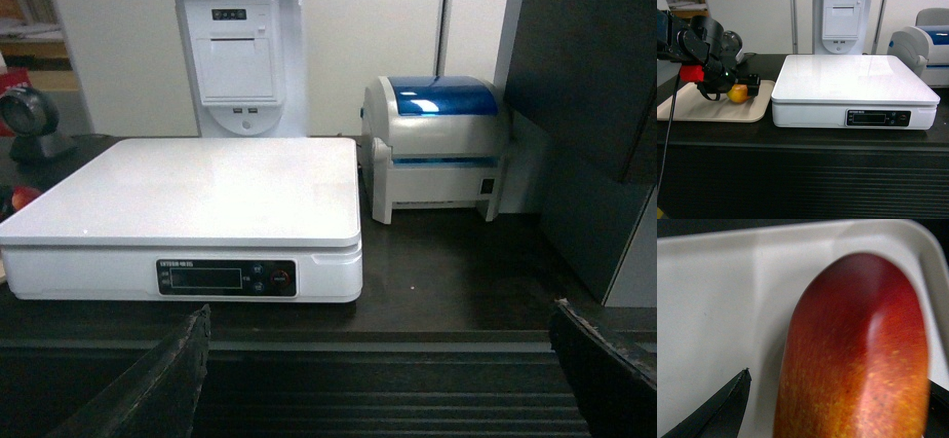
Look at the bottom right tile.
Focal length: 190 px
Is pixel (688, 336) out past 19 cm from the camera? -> no
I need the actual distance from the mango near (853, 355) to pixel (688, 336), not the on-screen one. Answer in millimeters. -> 107
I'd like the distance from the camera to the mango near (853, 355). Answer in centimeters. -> 5.8
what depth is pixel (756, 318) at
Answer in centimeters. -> 11.8
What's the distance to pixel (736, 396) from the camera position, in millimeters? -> 84
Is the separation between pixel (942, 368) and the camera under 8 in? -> yes
